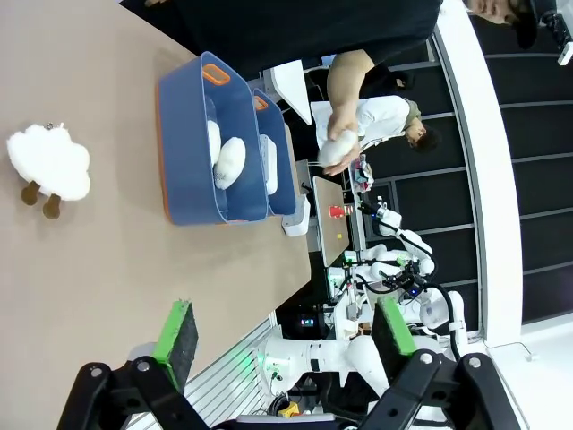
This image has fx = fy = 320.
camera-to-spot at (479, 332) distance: 3988mm
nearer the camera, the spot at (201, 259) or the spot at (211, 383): the spot at (201, 259)
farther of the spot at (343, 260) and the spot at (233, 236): the spot at (343, 260)
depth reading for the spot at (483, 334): 3886mm
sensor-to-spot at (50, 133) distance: 254mm
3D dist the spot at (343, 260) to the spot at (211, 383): 1952mm
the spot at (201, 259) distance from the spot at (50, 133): 345mm
